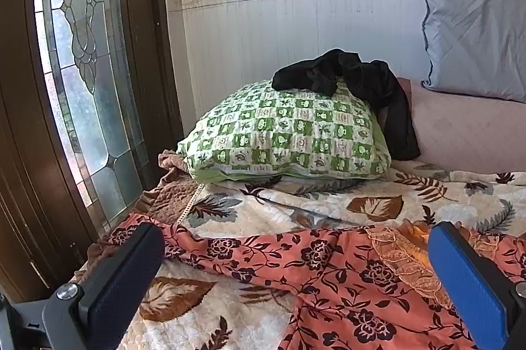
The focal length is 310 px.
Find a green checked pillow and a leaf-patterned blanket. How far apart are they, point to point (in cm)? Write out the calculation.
Green checked pillow: pixel (260, 133), depth ≈ 72.1 cm
Leaf-patterned blanket: pixel (205, 335), depth ≈ 37.8 cm
Difference across the image ≈ 31.0 cm
Depth difference = 72.1 − 37.8 = 34.3 cm
Total distance = √(difference across the image² + depth difference²) = √(31.0² + 34.3²) = 46.2 cm
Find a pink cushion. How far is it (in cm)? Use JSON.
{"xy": [462, 133], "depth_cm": 75.2}
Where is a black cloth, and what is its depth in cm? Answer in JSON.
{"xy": [370, 81], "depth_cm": 81.7}
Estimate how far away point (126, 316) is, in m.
0.07
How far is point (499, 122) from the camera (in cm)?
73.3
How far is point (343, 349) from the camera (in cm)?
35.2
